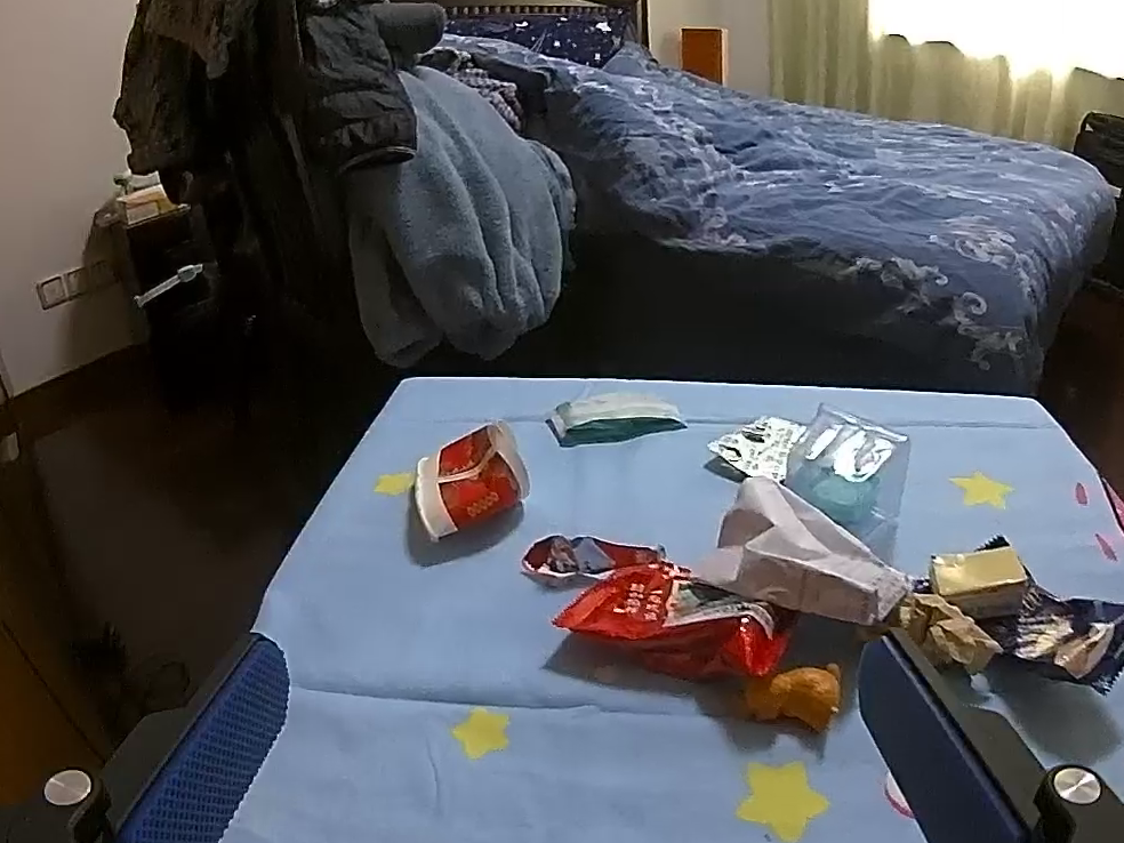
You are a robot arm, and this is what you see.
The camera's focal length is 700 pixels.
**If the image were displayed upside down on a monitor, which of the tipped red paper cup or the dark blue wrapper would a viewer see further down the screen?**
the tipped red paper cup

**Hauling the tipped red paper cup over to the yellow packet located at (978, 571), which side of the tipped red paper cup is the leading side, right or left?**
right

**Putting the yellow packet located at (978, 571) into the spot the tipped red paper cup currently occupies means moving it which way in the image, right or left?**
left

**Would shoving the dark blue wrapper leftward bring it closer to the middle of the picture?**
yes

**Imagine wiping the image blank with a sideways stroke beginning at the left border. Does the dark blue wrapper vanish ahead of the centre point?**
no

